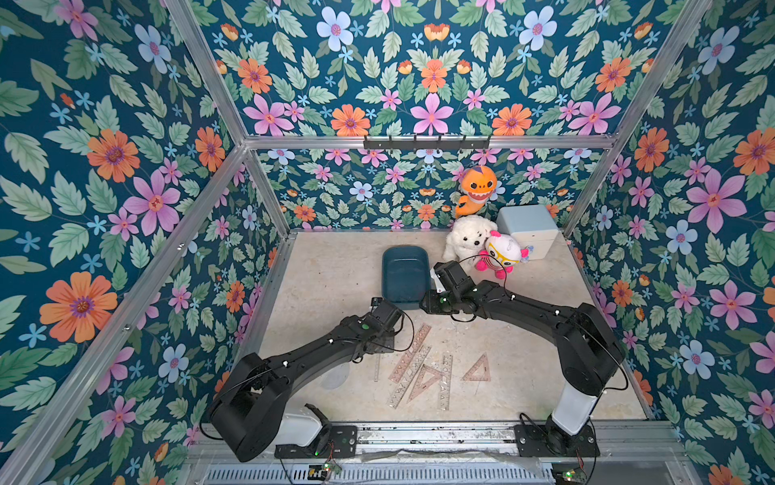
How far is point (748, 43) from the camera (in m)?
0.60
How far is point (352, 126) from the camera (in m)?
0.93
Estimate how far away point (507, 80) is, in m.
0.82
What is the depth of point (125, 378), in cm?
59.2
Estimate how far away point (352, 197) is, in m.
1.15
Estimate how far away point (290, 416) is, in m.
0.54
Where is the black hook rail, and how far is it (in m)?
(390, 144), 0.935 m
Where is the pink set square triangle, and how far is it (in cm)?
(418, 386), 84.1 cm
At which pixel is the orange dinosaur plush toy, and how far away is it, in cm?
(479, 183), 98.0 cm
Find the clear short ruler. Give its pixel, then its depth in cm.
(445, 383), 84.7 cm
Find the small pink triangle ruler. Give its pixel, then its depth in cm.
(470, 376), 86.1 cm
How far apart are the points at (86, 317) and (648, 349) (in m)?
1.32
